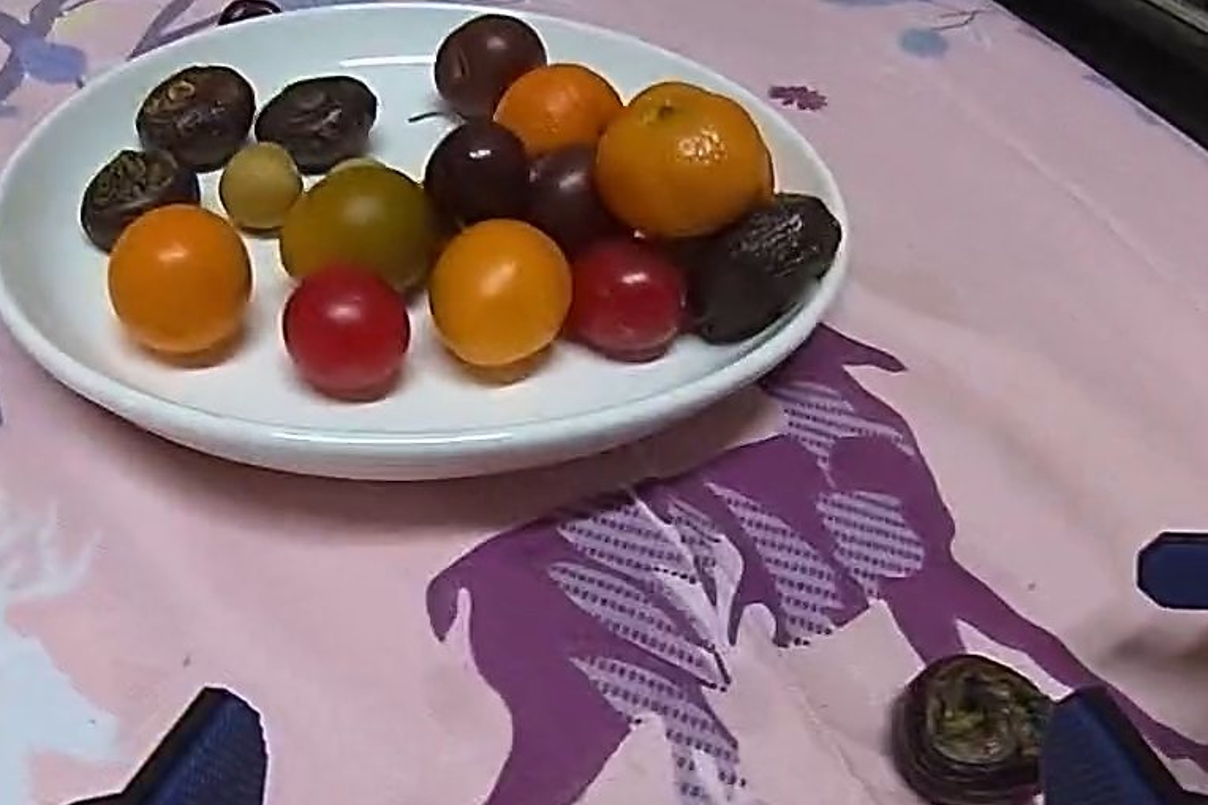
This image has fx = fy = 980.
**Question:** Give the depth of the orange mandarin at (685, 160) relative to the camera. Reply in plain English.
**Answer:** 0.228m from the camera.

**Question:** Is the orange mandarin at (685, 160)'s width under 0.1m?
**Answer:** yes

**Question:** What's the depth of the white oval plate at (160, 405) in this frame? Reply in plain English.
**Answer:** 0.178m.

**Question:** What's the depth to the loose fruit at (970, 729)? Reply in plain English.
**Answer:** Close to 0.180m.

